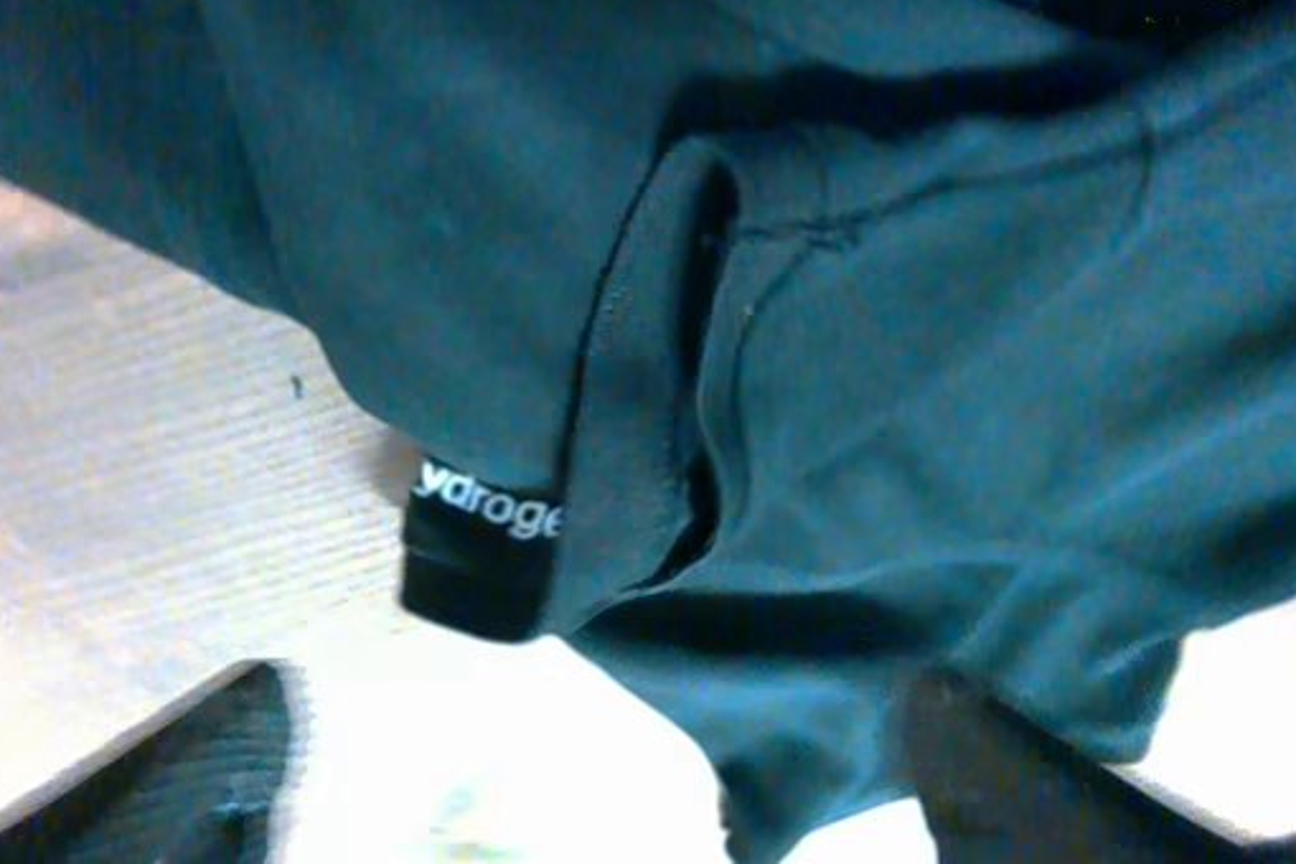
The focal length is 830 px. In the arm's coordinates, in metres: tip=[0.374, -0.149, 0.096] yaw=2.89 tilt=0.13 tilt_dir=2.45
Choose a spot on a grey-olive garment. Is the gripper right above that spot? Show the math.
Grey-olive garment: at (850, 263)
Going straight down, the gripper lands at: (555, 426)
Offset right in the picture ≈ 0.050 m
Offset up in the picture ≈ 0.029 m
Picture right, in the arm's axes = (cos(yaw), sin(yaw)) = (cos(2.89), sin(2.89)) = (-0.969, 0.249)
Picture up, in the arm's axes = (-sin(yaw), cos(yaw)) = (-0.249, -0.969)
Move = offset right × picture right + offset up × picture up = 0.050 × (-0.969, 0.249) + 0.029 × (-0.249, -0.969) = (-0.056, -0.016) m
Target = tip + move = (0.374, -0.149) + (-0.056, -0.016) = (0.318, -0.165) m
Distance to move = √((-0.056)² + (-0.016)²) = 0.058 m
Lined up (within 0.02 m)? 0.058 ≥ 0.02, so no
